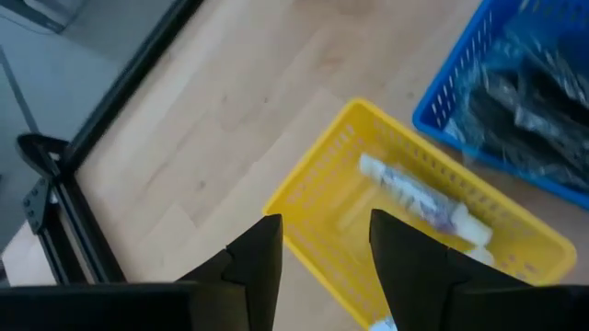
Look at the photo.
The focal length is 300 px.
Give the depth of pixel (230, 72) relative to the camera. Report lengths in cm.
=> 32.9 cm.
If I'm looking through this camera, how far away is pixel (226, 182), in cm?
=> 31.0 cm.
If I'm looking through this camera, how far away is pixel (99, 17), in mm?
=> 2028 mm.
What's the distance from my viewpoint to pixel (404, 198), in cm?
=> 22.5 cm.
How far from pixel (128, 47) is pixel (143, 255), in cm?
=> 194.1 cm.
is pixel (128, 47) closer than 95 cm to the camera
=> No.
